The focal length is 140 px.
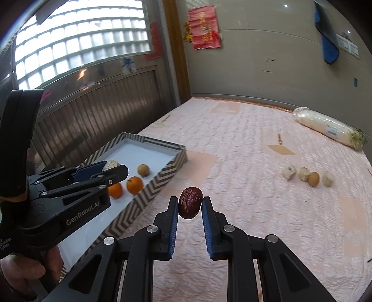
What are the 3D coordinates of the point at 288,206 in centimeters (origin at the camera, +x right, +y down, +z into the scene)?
(16.5, 6.7, 18.3)

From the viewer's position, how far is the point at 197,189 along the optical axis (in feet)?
0.39

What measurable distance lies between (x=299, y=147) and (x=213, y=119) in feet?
0.94

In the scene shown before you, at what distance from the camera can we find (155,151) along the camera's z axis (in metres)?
0.34

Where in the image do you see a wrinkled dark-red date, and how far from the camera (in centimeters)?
(190, 205), 10.9 centimeters

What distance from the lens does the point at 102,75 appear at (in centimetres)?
37.0

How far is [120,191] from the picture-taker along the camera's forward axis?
0.785 ft

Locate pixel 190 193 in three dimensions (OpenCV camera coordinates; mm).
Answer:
(3, 23, 116)

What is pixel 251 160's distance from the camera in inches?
10.94

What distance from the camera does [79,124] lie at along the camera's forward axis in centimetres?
36.8

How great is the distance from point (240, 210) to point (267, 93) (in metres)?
0.69

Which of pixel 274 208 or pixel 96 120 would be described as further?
pixel 96 120

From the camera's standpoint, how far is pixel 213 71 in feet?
2.18

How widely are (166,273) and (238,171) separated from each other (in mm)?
212

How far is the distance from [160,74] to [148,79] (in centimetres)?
9.3

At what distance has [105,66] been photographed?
1.195 feet

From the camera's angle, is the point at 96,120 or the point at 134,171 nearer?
the point at 134,171

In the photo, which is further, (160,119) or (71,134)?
(160,119)
